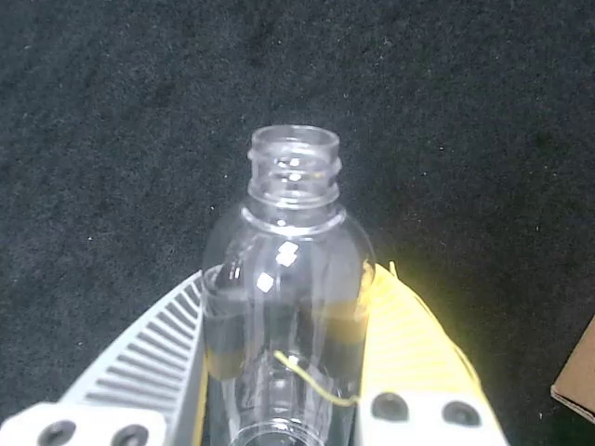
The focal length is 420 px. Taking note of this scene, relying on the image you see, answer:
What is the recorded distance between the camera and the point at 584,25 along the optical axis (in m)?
0.17

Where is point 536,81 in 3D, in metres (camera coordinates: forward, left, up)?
(0.171, -0.101, 0.055)

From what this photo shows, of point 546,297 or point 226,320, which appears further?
point 546,297

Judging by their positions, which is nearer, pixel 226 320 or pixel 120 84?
pixel 226 320

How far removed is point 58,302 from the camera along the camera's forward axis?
16.0 centimetres

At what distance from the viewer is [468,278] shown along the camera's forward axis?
0.547 ft

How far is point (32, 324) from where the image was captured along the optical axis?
0.523ft

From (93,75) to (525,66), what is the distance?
0.17 meters

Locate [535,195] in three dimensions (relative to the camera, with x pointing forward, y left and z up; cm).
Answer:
(16.9, -9.9, 0.9)

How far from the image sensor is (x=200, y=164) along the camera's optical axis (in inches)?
6.43

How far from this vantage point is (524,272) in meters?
0.17

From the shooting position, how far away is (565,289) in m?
0.17

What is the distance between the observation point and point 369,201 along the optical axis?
0.17 m

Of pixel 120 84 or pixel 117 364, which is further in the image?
pixel 120 84

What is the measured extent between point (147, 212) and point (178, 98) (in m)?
0.05

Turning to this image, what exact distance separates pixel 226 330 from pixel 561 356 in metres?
0.14

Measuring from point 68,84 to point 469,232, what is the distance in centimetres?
16.7

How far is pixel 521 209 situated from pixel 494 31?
7.2 cm

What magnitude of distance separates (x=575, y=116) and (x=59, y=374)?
0.739ft

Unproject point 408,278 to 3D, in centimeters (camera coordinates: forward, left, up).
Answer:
(16.6, -4.8, -2.4)

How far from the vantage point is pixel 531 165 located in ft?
0.56
